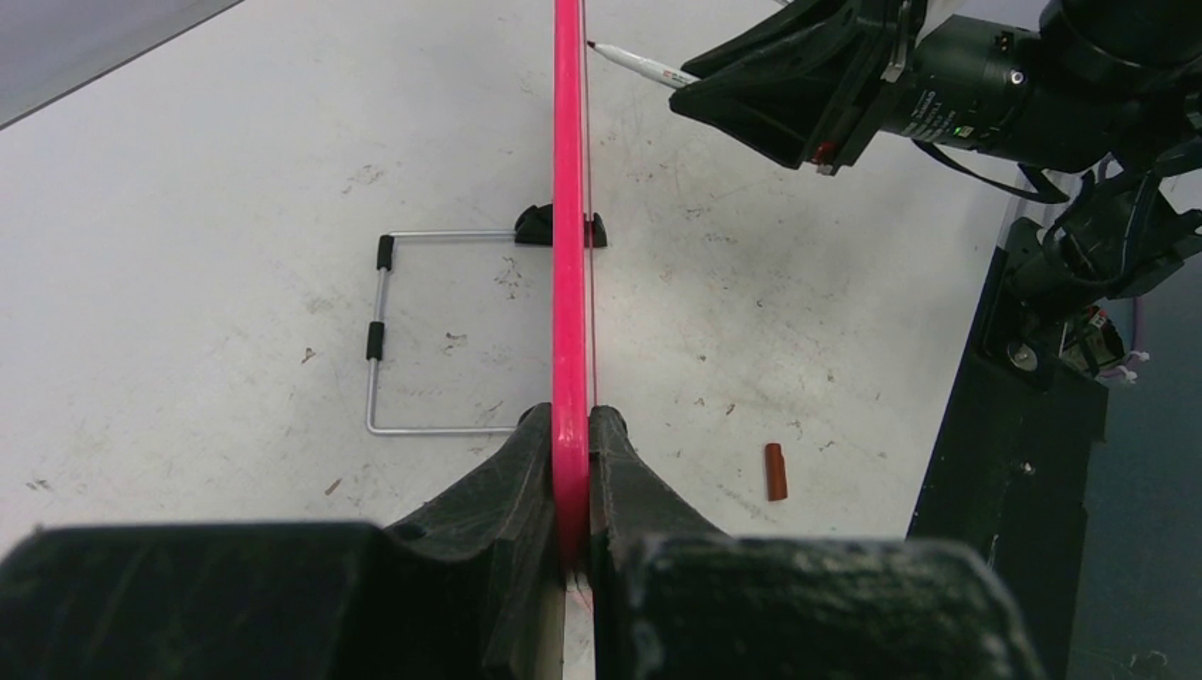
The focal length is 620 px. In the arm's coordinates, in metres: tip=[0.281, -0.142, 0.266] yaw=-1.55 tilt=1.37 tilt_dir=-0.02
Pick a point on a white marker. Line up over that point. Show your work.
White marker: pixel (639, 64)
Where the gripper would land: (497, 566)
Gap right in the image ≈ 0.043 m
Gap up in the image ≈ 0.236 m
Image right, in the arm's axes = (cos(yaw), sin(yaw)) = (cos(-1.55), sin(-1.55)) = (0.021, -1.000)
Image up, in the arm's axes = (-sin(yaw), cos(yaw)) = (1.000, 0.021)
Move = gap right · image right + gap up · image up = 0.043 · (0.021, -1.000) + 0.236 · (1.000, 0.021) = (0.237, -0.038) m
Goal = tip + move = (0.281, -0.142) + (0.237, -0.038) = (0.518, -0.180) m
Distance to move = √(0.237² + (-0.038)²) = 0.240 m
Lined up before the move (within 0.02 m)? 0.240 ≥ 0.02, so no
